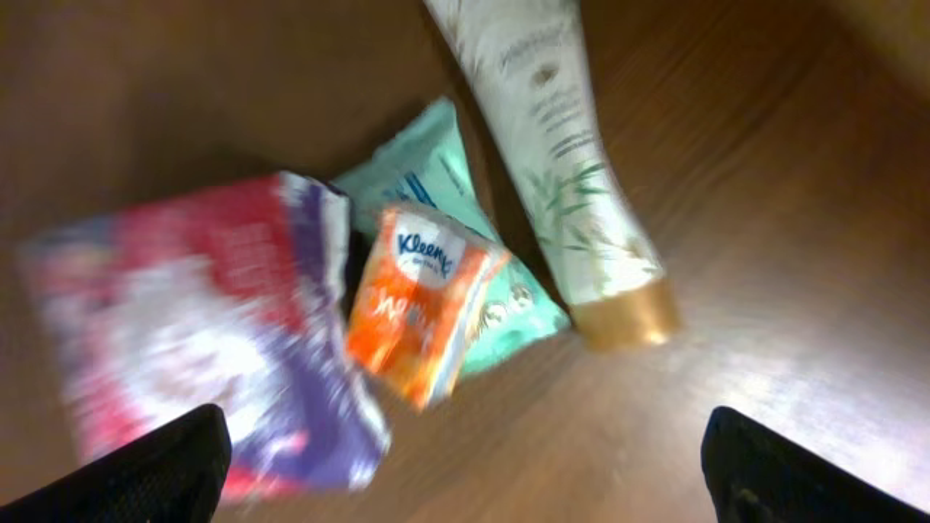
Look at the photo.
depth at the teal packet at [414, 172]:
22 centimetres.
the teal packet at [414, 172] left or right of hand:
Left.
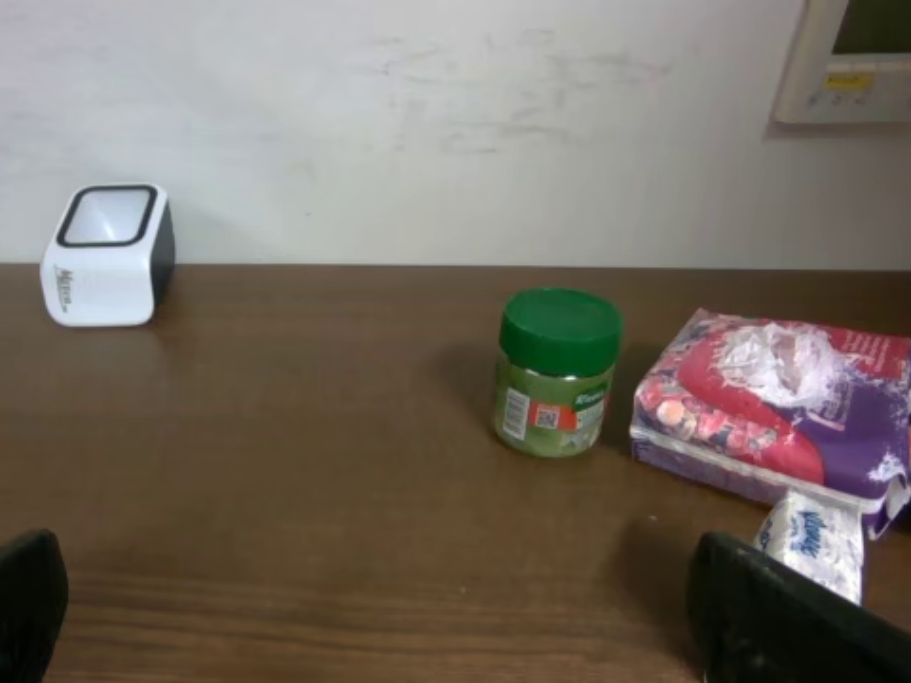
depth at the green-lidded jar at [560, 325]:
34 centimetres.
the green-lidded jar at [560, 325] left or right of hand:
Right.
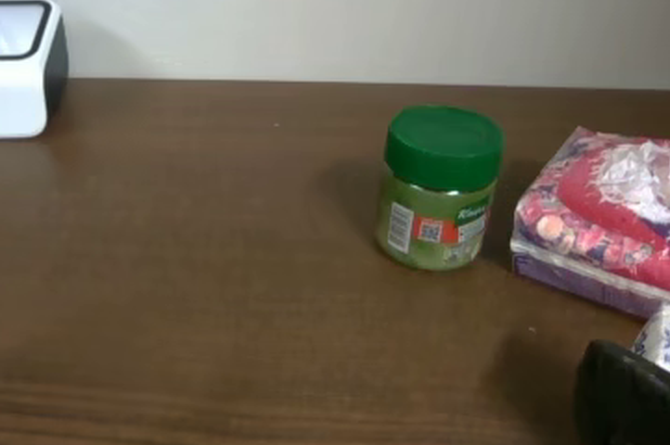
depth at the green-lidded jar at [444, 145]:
33 centimetres.
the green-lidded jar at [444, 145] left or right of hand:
Right.
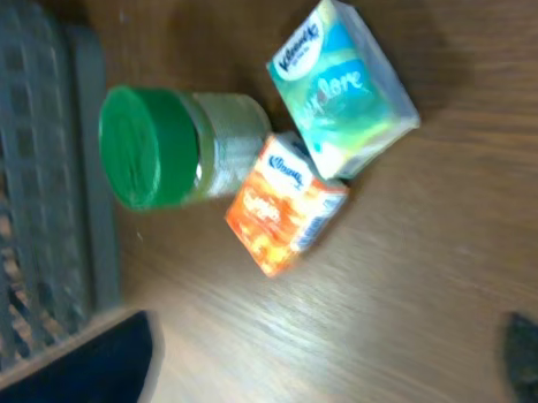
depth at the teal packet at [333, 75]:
18 centimetres.
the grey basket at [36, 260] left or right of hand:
Left.
